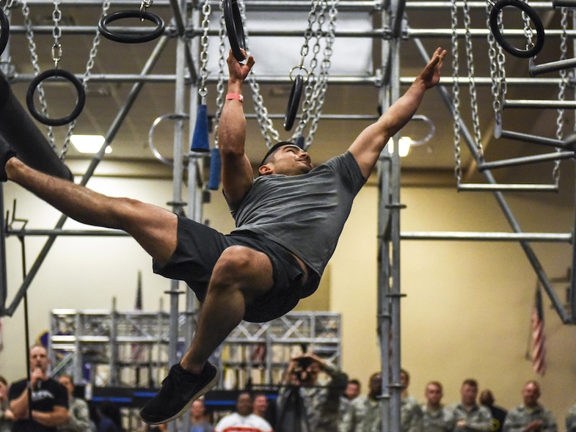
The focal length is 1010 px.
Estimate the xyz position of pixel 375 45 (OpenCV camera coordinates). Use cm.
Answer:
(92, -179, 1061)

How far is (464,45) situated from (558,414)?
6.97 metres

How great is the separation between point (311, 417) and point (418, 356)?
690 centimetres

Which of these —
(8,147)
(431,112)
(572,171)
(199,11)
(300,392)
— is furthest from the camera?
(572,171)

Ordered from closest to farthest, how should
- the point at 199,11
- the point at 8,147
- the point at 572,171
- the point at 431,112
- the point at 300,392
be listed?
the point at 8,147 → the point at 199,11 → the point at 300,392 → the point at 431,112 → the point at 572,171

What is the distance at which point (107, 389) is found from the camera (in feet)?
33.8

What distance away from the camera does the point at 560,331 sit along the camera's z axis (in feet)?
49.6

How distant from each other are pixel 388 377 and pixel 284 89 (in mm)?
6215

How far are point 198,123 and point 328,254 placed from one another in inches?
45.3

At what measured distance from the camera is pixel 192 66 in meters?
6.50

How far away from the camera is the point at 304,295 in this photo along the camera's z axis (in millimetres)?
4057

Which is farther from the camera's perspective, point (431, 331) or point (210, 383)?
point (431, 331)

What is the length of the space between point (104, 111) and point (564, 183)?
6939 millimetres

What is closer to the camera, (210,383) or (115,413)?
(210,383)

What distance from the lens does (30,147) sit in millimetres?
4780

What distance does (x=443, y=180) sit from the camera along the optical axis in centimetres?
1611

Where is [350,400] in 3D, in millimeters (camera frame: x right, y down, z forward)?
(635, 1883, 10291)

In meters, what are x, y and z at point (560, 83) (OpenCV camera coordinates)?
(1.61, -0.78, 6.01)

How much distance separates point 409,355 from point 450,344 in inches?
26.6

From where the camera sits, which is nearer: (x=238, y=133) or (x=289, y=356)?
(x=238, y=133)

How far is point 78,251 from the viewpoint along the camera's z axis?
15939 mm

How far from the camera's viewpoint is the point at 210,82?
33.9 feet

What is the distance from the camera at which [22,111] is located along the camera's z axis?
4.62m
